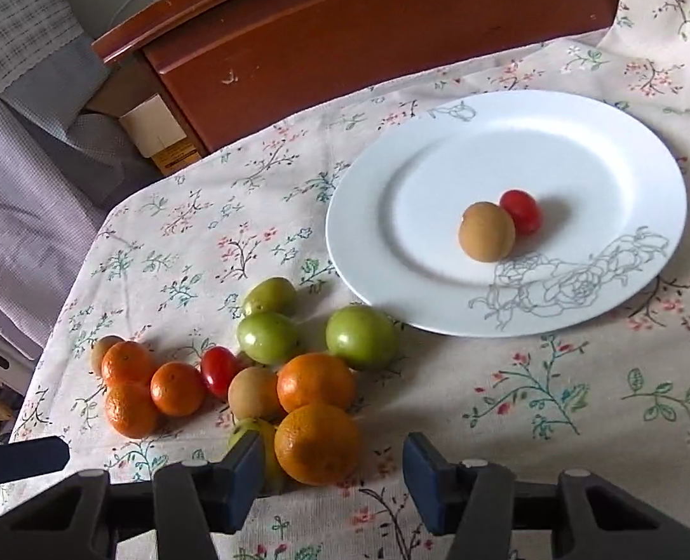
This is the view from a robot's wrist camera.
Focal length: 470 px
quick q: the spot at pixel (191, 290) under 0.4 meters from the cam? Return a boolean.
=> True
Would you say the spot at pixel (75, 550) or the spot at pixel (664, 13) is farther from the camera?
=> The spot at pixel (664, 13).
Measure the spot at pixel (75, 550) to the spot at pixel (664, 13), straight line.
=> Approximately 0.425 meters.
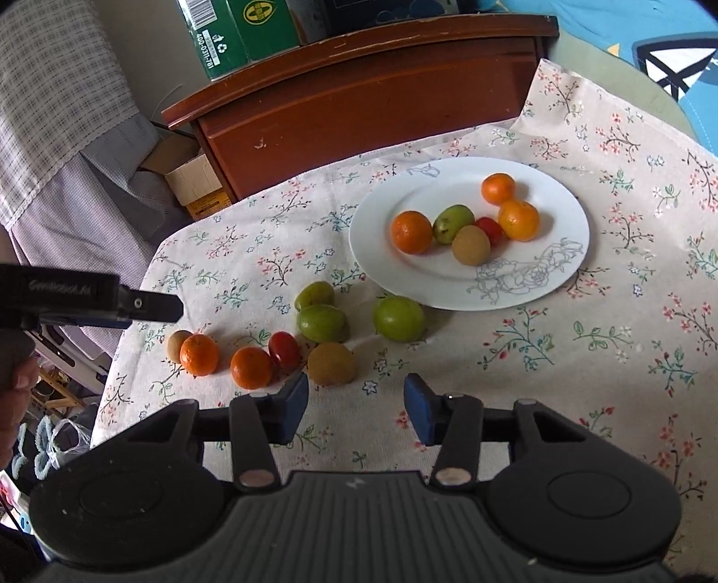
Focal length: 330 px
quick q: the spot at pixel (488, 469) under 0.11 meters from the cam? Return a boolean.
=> False
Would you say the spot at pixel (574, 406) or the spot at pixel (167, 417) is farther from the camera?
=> The spot at pixel (574, 406).
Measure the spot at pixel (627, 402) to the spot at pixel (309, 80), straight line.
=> Approximately 0.406 meters.
